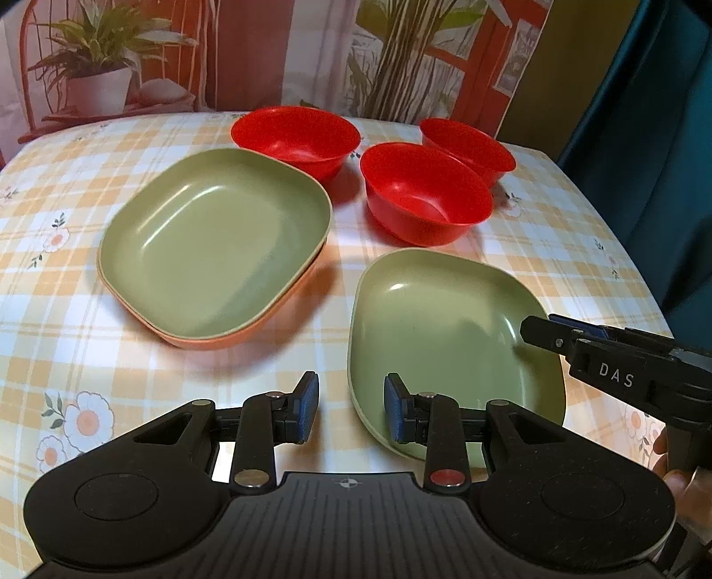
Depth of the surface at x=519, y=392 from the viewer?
About 8.0 inches
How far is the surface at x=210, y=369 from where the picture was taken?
About 7.5 inches
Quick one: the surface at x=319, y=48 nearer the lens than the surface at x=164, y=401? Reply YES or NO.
NO
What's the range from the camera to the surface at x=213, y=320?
About 7.9 inches
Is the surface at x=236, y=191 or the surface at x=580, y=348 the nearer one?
The surface at x=580, y=348
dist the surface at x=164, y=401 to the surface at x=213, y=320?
About 2.4 inches
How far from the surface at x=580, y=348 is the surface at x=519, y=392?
About 2.9 inches
